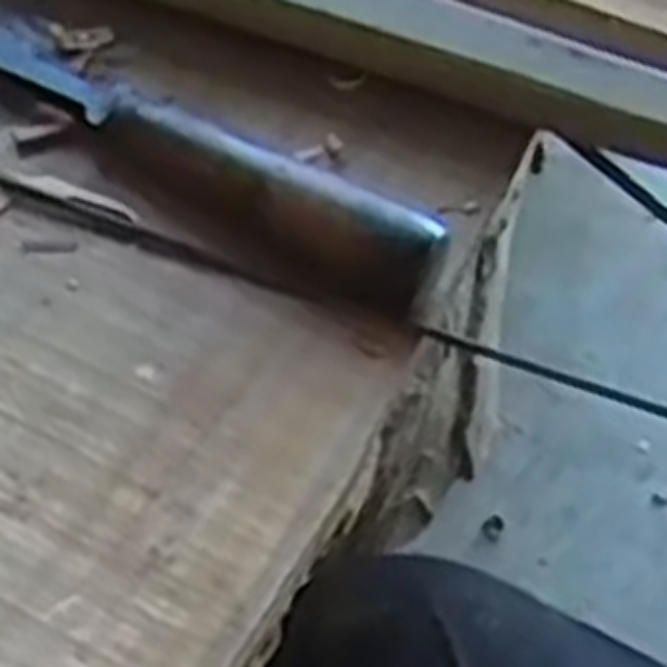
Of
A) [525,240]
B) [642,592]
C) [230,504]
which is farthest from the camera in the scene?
[525,240]

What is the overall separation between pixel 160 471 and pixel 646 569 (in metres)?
0.425

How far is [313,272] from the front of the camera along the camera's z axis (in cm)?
52.9

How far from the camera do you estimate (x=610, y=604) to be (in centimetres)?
83.1

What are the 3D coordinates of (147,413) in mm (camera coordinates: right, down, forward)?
(-61, 26, 503)

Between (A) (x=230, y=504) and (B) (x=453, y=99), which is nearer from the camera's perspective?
(A) (x=230, y=504)

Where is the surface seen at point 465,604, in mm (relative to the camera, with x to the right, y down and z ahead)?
(47, 97, 550)

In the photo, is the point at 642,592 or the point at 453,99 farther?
the point at 642,592

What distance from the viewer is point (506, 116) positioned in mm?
576

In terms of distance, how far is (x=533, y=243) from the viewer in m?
0.955

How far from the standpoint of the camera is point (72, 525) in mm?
478

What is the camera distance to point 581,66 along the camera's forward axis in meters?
0.568

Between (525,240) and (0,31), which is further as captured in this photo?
(525,240)

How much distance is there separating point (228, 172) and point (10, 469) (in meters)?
0.129

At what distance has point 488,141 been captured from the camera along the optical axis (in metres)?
0.584

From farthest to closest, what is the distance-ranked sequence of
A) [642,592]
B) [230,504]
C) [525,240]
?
[525,240], [642,592], [230,504]

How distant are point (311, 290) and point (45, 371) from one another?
96 mm

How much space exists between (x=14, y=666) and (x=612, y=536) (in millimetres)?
472

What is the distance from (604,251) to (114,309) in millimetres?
505

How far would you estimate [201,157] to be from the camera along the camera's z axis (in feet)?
1.762

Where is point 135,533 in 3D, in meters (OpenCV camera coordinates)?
(-0.062, 0.062, 0.480)

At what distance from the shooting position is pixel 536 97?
0.565 metres

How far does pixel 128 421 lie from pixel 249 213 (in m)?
0.086
